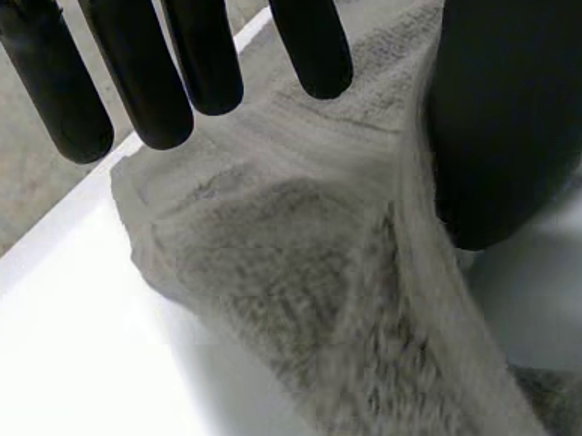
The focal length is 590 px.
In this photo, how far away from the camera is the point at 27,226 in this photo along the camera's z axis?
0.57 m

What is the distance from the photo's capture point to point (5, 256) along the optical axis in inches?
21.89

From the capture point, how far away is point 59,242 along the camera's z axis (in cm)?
48.6

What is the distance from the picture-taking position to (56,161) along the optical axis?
0.57m

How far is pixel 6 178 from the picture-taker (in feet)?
1.82

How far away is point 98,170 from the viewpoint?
57.2cm
